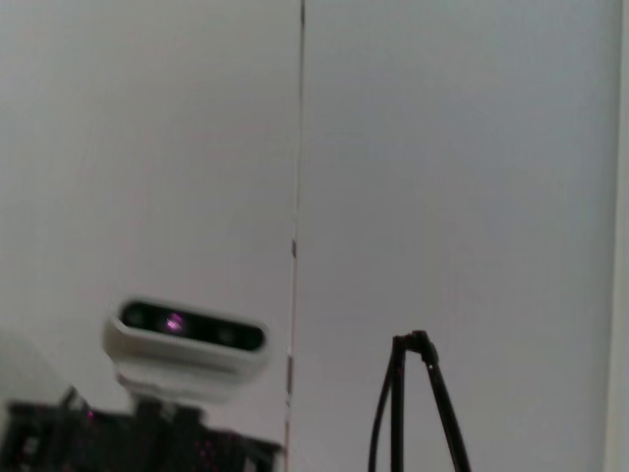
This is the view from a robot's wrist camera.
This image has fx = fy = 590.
(1) The point at [516, 135] — depth? No need to be exact. Write numbers in words.
Solution: Sixty-nine centimetres
(2) What's the distance to the point at [311, 444] from the camera position? No need to be exact. Write numbers in words.
Solution: Sixty-eight centimetres
(3) need distance the point at [450, 229] to the point at [181, 83]
No need to be exact. Write numbers in words.
Solution: Thirty-four centimetres
(4) Where along the depth axis is the point at [450, 229], counting from the camera? No need to be exact. Write numbers in words.
Solution: Sixty-nine centimetres
(5) i need the depth for the point at [526, 183]
No need to be exact. Write numbers in words.
Solution: Sixty-nine centimetres
